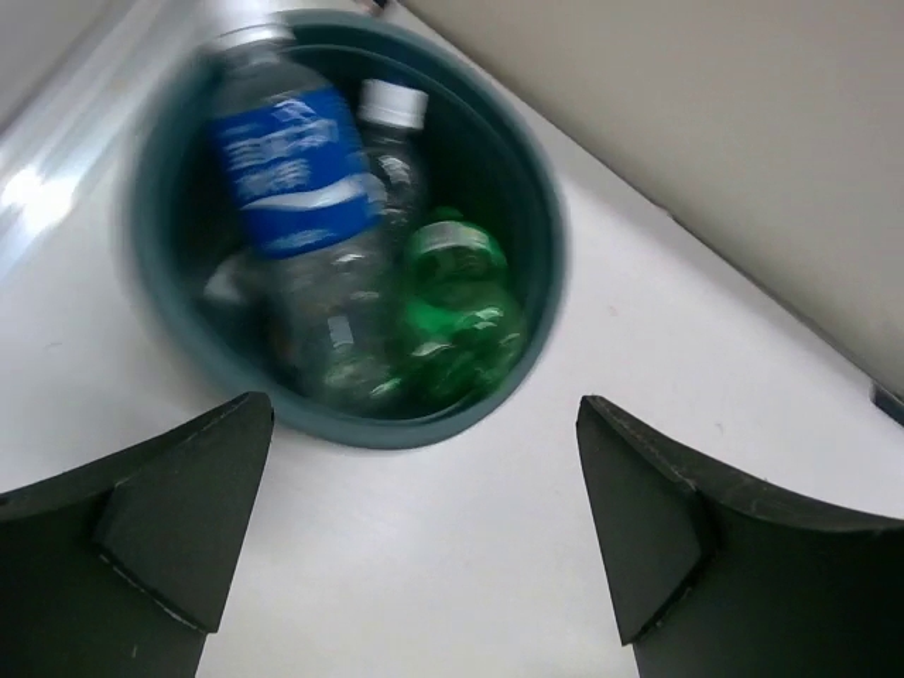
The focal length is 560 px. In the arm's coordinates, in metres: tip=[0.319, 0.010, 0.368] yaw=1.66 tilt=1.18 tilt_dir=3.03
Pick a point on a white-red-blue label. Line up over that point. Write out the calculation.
White-red-blue label: pixel (297, 163)
Going straight down, the gripper lands at: (320, 436)
Offset right in the image ≈ -0.022 m
Offset up in the image ≈ 0.124 m
Image right, in the arm's axes = (cos(yaw), sin(yaw)) = (cos(1.66), sin(1.66)) = (-0.089, 0.996)
Image up, in the arm's axes = (-sin(yaw), cos(yaw)) = (-0.996, -0.089)
Move = offset right · image right + offset up · image up = -0.022 · (-0.089, 0.996) + 0.124 · (-0.996, -0.089) = (-0.122, -0.033) m
Goal = tip + move = (0.319, 0.010) + (-0.122, -0.033) = (0.197, -0.023) m
Distance to move = √((-0.122)² + (-0.033)²) = 0.126 m
Lined up before moving (within 0.02 m)? 0.126 ≥ 0.02, so no
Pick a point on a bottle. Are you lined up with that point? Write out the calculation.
Bottle: pixel (390, 113)
Going straight down, the gripper lands at: (320, 436)
Offset right in the image ≈ 0.032 m
Offset up in the image ≈ 0.187 m
Image right, in the arm's axes = (cos(yaw), sin(yaw)) = (cos(1.66), sin(1.66)) = (-0.089, 0.996)
Image up, in the arm's axes = (-sin(yaw), cos(yaw)) = (-0.996, -0.089)
Move = offset right · image right + offset up · image up = 0.032 · (-0.089, 0.996) + 0.187 · (-0.996, -0.089) = (-0.189, 0.015) m
Goal = tip + move = (0.319, 0.010) + (-0.189, 0.015) = (0.130, 0.025) m
Distance to move = √((-0.189)² + 0.015²) = 0.190 m
Lined up (within 0.02 m)? 0.190 ≥ 0.02, so no
